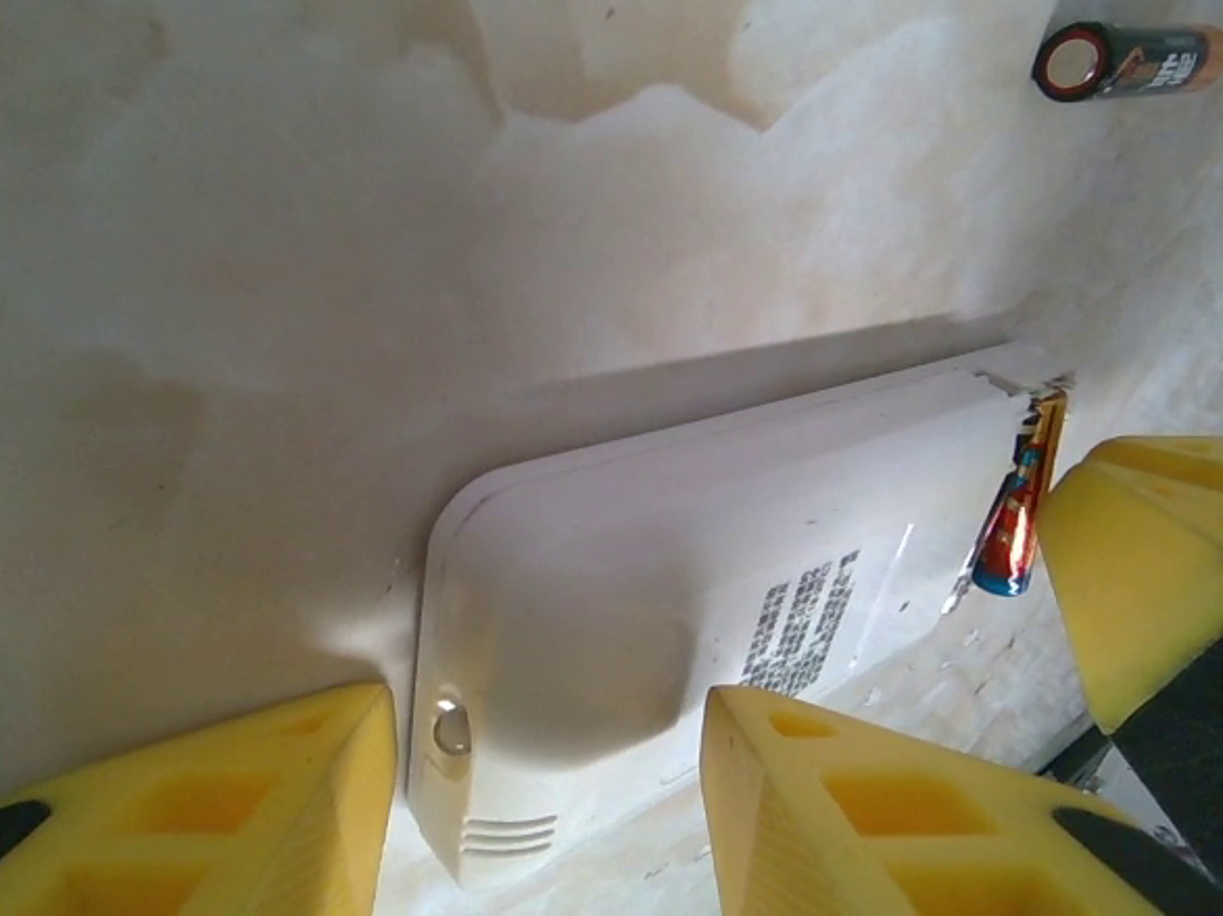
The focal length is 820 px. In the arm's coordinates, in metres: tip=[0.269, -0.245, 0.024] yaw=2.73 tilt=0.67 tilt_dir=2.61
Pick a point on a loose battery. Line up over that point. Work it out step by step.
Loose battery: pixel (1123, 61)
Going straight down, the gripper lands at: (548, 721)
Error right in the picture ≈ 0.094 m
Error up in the picture ≈ 0.064 m
Picture right, in the arm's axes = (cos(yaw), sin(yaw)) = (cos(2.73), sin(2.73)) = (-0.916, 0.400)
Picture up, in the arm's axes = (-sin(yaw), cos(yaw)) = (-0.400, -0.916)
Move = error right × picture right + error up × picture up = 0.094 × (-0.916, 0.400) + 0.064 × (-0.400, -0.916) = (-0.112, -0.021) m
New position = tip + move = (0.269, -0.245) + (-0.112, -0.021) = (0.157, -0.266) m
Length of the move = √((-0.112)² + (-0.021)²) = 0.114 m
Lined up before moving (within 0.02 m)? 0.114 ≥ 0.02, so no
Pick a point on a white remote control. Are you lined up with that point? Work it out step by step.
White remote control: pixel (723, 562)
Going straight down, the gripper lands at: (548, 721)
Error right in the picture ≈ 0.017 m
Error up in the picture ≈ 0.021 m
Picture right, in the arm's axes = (cos(yaw), sin(yaw)) = (cos(2.73), sin(2.73)) = (-0.916, 0.400)
Picture up, in the arm's axes = (-sin(yaw), cos(yaw)) = (-0.400, -0.916)
Move = error right × picture right + error up × picture up = 0.017 × (-0.916, 0.400) + 0.021 × (-0.400, -0.916) = (-0.024, -0.012) m
New position = tip + move = (0.269, -0.245) + (-0.024, -0.012) = (0.245, -0.257) m
Length of the move = √((-0.024)² + (-0.012)²) = 0.027 m
Lined up (within 0.02 m)? 0.027 ≥ 0.02, so no
